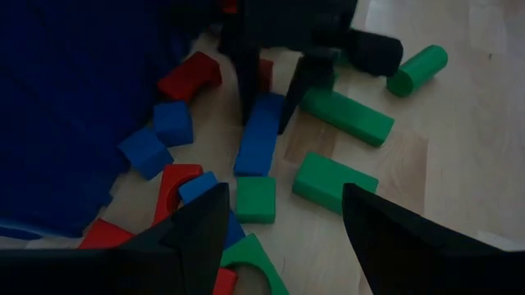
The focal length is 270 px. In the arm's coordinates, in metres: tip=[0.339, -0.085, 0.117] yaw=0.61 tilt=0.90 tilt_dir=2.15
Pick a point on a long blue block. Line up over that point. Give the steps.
Long blue block: pixel (262, 140)
Spot straight below the gripper: (271, 251)
Gap right in the picture ≈ -0.008 m
Gap up in the picture ≈ 0.090 m
Picture right, in the arm's axes = (cos(yaw), sin(yaw)) = (cos(0.61), sin(0.61)) = (0.820, 0.573)
Picture up, in the arm's axes = (-sin(yaw), cos(yaw)) = (-0.573, 0.820)
Move = gap right × picture right + gap up × picture up = -0.008 × (0.820, 0.573) + 0.090 × (-0.573, 0.820) = (-0.058, 0.069) m
New position = tip + move = (0.339, -0.085) + (-0.058, 0.069) = (0.281, -0.016) m
Distance to move = √((-0.058)² + 0.069²) = 0.090 m
Already lined up (within 0.02 m)? 0.090 ≥ 0.02, so no
